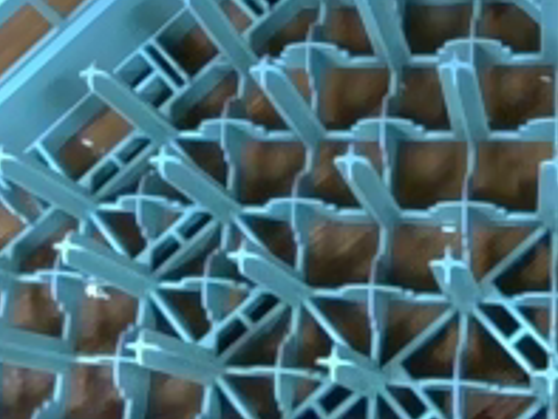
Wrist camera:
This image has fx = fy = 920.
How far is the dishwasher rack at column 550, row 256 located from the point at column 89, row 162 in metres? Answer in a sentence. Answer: That's roughly 0.232 m.
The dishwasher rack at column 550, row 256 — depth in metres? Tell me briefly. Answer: About 0.376 m.
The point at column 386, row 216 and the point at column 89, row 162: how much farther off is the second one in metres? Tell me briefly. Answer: 0.073 m behind.
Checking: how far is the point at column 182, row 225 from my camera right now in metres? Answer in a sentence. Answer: I'd say 0.433 m.
